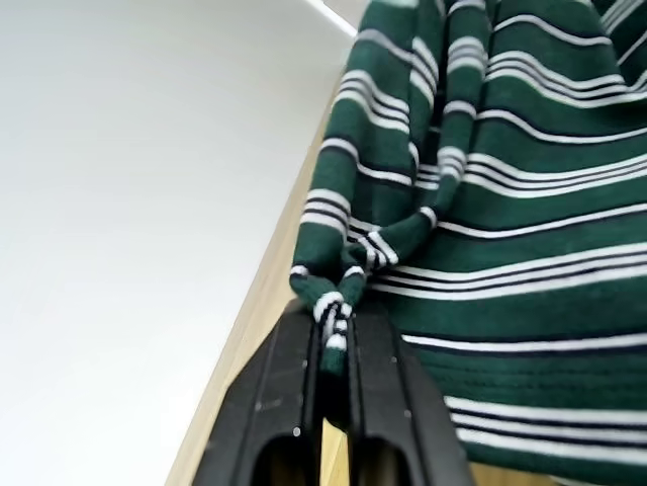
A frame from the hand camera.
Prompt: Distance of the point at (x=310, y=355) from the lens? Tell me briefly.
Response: The estimated depth of the point at (x=310, y=355) from the camera is 2.6 in.

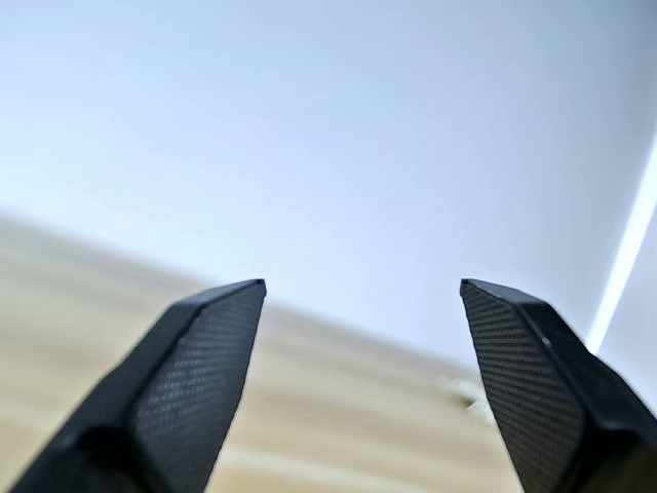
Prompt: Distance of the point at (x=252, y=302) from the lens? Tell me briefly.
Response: The estimated depth of the point at (x=252, y=302) from the camera is 3.6 in.

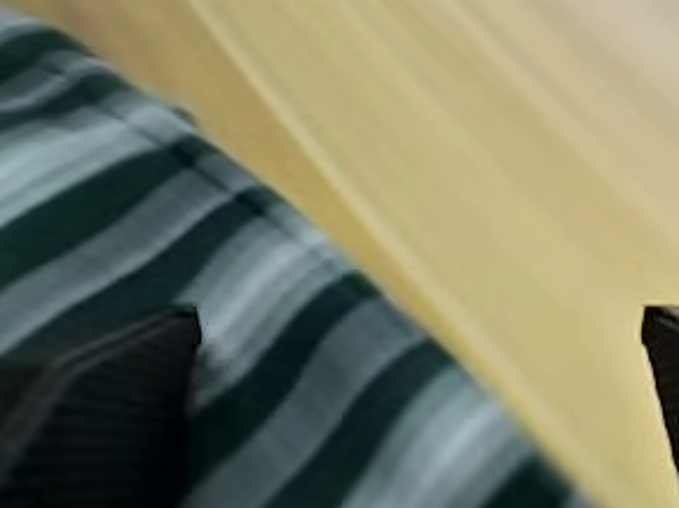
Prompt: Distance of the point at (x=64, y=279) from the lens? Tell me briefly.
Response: The estimated depth of the point at (x=64, y=279) from the camera is 4.4 in.

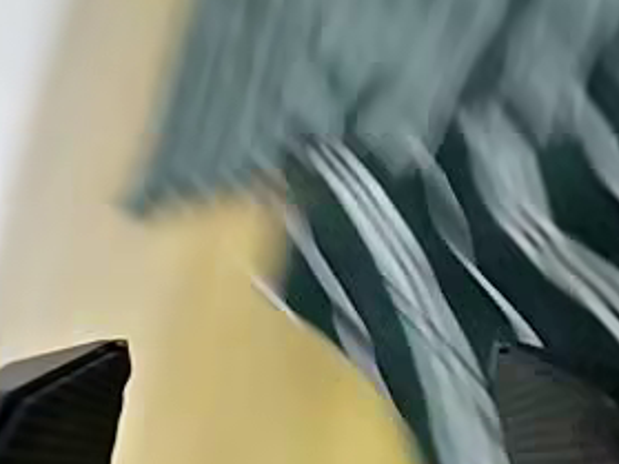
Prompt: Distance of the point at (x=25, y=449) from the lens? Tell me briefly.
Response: The estimated depth of the point at (x=25, y=449) from the camera is 2.6 in.

